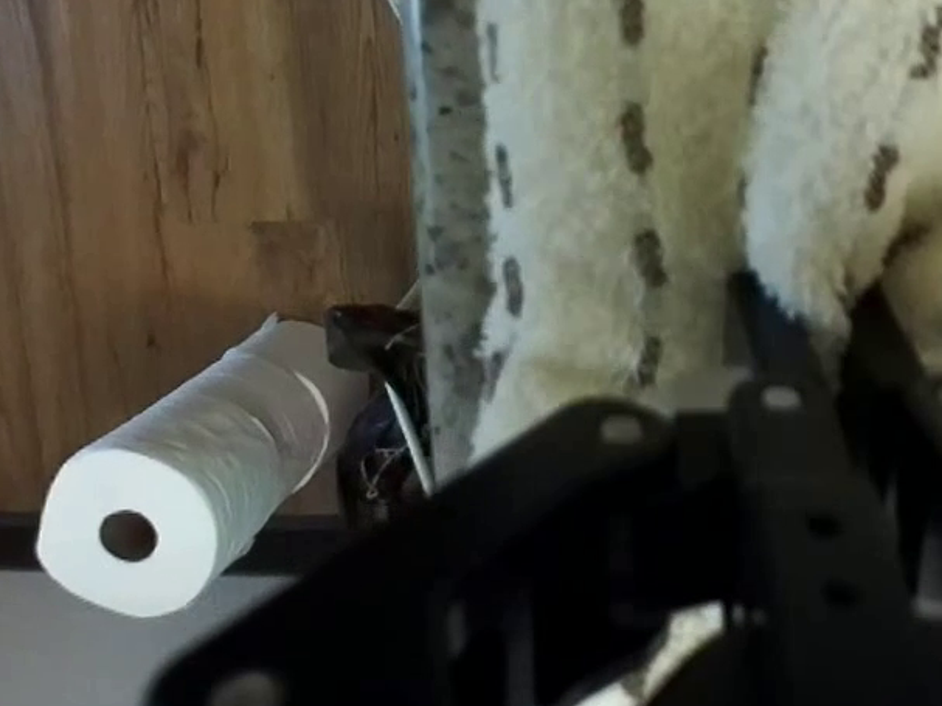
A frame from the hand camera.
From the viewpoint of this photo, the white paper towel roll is 787 mm away.
